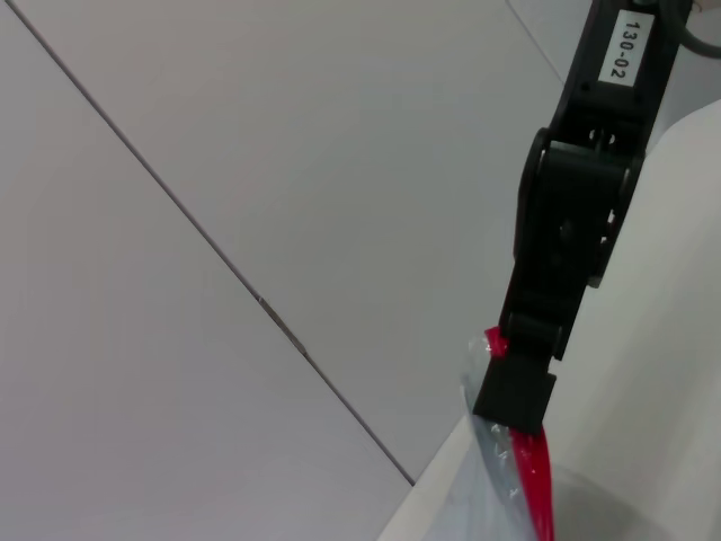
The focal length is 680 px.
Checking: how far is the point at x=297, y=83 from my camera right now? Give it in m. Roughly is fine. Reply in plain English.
In camera coordinates, the point at x=297, y=83 has a depth of 0.45 metres.
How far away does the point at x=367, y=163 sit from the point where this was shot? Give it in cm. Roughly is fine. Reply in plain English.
The camera sees the point at x=367, y=163 at a depth of 46 centimetres.
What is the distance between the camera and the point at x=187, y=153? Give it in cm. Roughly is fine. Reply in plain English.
In camera coordinates, the point at x=187, y=153 has a depth of 40 centimetres.
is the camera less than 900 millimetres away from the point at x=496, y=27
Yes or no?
yes
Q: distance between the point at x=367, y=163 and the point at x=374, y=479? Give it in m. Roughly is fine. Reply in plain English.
Between the point at x=367, y=163 and the point at x=374, y=479, the distance is 0.20 metres.
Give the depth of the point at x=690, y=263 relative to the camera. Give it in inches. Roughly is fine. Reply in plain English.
In this image, the depth of the point at x=690, y=263 is roughly 19 inches.
